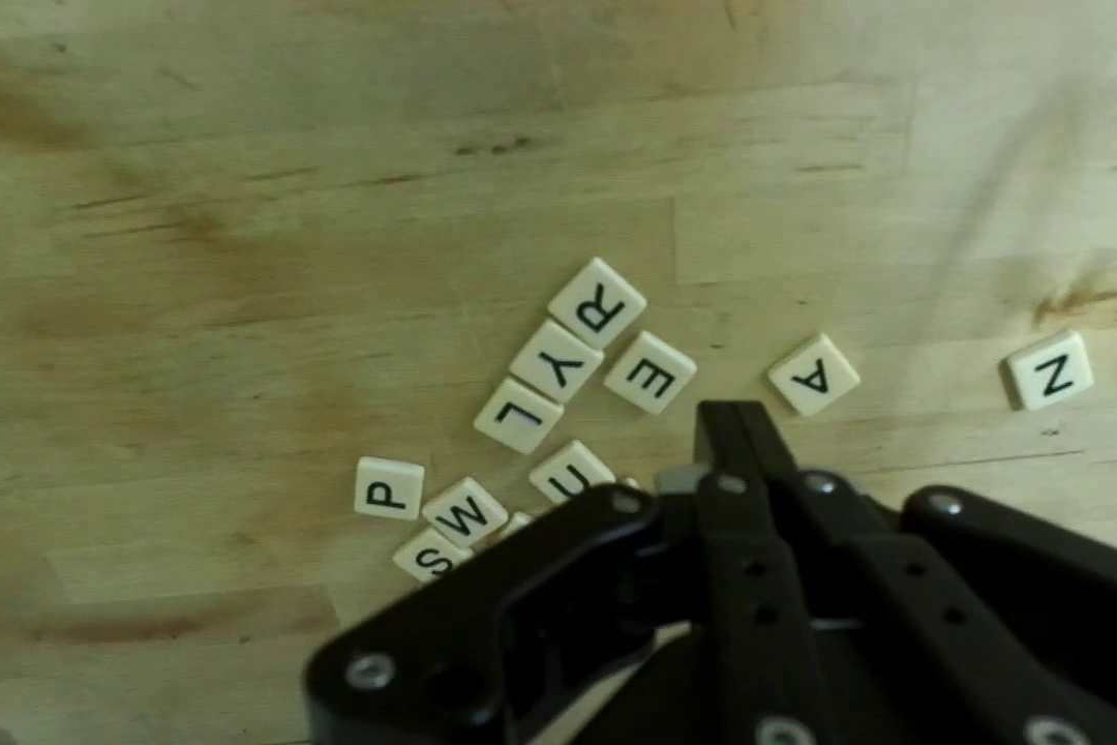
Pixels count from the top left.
width of the tile?

0.8 inches

i need the depth for the tile

8.2 inches

